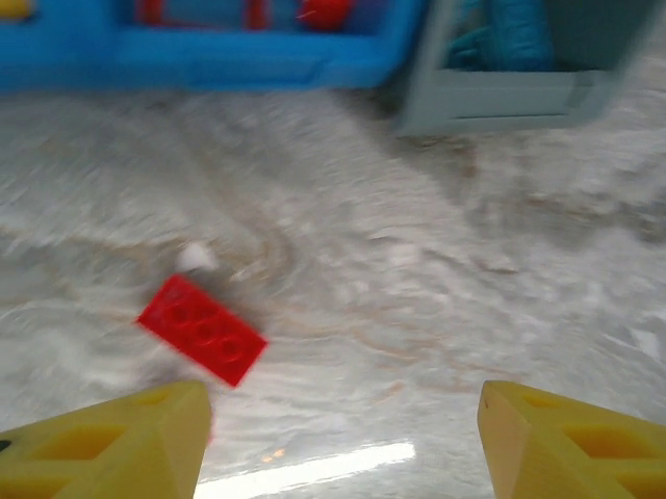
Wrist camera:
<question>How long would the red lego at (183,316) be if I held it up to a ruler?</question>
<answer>61 mm</answer>
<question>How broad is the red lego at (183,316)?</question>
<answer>31 mm</answer>
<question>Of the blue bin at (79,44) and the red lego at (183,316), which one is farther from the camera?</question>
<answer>The red lego</answer>
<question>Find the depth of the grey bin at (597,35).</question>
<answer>262 mm</answer>
